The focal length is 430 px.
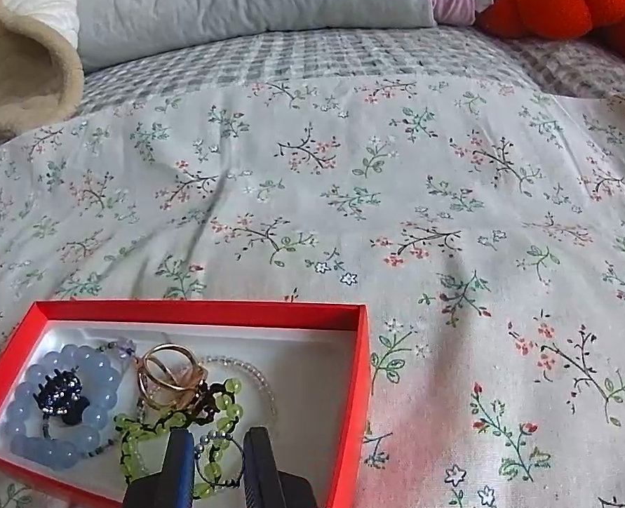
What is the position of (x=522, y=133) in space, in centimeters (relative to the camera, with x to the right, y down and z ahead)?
(19.3, -11.4, 35.2)

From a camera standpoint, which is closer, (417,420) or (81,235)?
(417,420)

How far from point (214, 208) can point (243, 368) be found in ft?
0.60

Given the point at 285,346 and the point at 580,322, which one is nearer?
the point at 285,346

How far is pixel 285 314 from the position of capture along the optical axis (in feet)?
0.57

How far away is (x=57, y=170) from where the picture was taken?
0.42 meters

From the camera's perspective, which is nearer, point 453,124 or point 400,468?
point 400,468

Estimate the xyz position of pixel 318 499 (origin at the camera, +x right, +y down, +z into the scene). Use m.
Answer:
(0.005, 0.078, 0.125)

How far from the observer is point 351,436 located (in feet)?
0.43

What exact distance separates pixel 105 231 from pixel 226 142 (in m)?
0.14

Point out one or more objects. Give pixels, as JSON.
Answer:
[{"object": "green bead bracelet", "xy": [149, 435]}, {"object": "small dark ring", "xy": [222, 459]}]

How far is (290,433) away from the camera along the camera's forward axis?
0.15 meters

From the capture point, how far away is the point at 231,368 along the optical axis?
17.5 centimetres

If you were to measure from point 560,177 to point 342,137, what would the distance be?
19.4 cm

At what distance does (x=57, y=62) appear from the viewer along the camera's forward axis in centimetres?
44.8

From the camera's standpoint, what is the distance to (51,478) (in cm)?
12.3

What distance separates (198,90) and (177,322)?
32.7 centimetres

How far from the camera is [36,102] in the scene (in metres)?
0.46
